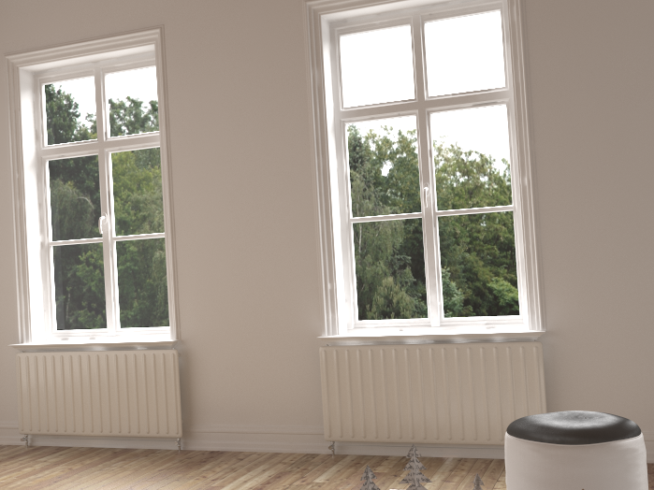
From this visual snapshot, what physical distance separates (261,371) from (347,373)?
57cm

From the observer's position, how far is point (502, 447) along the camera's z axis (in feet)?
14.4

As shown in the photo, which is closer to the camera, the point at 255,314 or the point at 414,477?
the point at 414,477

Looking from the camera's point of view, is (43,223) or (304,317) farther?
(43,223)

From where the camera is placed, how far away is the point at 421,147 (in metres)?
4.73

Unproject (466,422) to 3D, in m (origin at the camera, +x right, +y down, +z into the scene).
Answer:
(0.73, 0.93, 4.39)

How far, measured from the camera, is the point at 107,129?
18.0 feet

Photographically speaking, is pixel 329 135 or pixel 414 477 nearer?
pixel 414 477

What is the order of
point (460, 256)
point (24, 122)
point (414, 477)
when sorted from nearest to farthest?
1. point (414, 477)
2. point (460, 256)
3. point (24, 122)

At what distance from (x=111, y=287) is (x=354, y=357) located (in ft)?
5.95

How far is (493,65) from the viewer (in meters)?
4.63

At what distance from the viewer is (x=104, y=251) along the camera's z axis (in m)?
5.46

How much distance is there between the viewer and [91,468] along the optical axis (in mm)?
4687

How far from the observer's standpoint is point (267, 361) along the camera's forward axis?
487 cm

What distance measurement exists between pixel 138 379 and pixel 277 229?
4.20 ft

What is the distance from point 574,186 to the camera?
4282 mm

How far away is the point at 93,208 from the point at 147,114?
0.74 m

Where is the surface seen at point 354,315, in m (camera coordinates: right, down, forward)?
(0.16, 0.42, 4.89)

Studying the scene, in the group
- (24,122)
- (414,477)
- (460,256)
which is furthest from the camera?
(24,122)

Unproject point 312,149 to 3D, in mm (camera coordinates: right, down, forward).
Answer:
(-81, -551, 4761)

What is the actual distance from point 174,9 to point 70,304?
6.83ft

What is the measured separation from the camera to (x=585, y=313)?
14.0 feet

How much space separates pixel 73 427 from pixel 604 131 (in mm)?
3622
